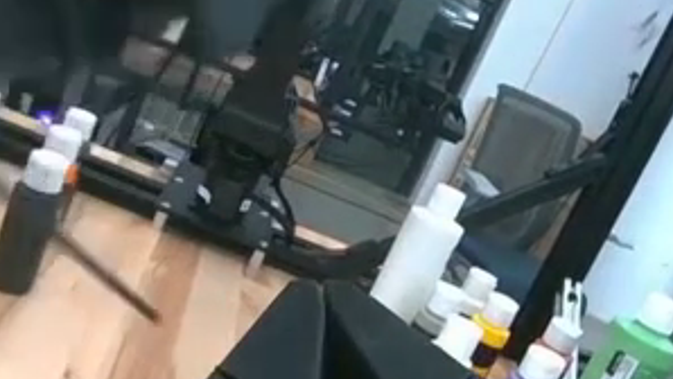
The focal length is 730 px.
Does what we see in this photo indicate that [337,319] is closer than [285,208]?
Yes

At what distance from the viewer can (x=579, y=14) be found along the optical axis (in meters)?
4.631

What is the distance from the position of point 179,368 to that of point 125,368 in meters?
0.042

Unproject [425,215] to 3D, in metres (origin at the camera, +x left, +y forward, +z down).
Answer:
(-0.075, 0.644, 0.022)

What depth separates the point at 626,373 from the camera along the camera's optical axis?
55.5 cm

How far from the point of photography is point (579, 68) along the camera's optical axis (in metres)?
4.670

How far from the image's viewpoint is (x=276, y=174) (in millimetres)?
790

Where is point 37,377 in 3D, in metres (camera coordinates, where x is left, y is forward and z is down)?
(0.178, 0.419, 0.112)

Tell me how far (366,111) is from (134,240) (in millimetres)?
1877

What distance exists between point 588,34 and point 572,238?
4182mm

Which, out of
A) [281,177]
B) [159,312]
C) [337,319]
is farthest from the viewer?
[281,177]

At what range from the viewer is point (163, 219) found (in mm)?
748

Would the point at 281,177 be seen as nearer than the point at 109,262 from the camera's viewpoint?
No

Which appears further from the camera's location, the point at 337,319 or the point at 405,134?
the point at 405,134

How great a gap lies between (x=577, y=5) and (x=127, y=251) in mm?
4465

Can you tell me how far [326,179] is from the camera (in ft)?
12.790

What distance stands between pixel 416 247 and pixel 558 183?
224 millimetres

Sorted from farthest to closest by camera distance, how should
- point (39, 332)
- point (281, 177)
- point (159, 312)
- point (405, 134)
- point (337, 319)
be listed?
1. point (405, 134)
2. point (281, 177)
3. point (159, 312)
4. point (39, 332)
5. point (337, 319)

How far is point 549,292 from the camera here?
31.68 inches

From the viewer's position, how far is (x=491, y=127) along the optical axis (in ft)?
11.280

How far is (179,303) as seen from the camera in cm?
59.2

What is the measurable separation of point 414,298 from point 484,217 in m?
0.176

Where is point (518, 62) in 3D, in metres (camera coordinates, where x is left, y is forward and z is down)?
(-1.119, 4.683, -0.797)
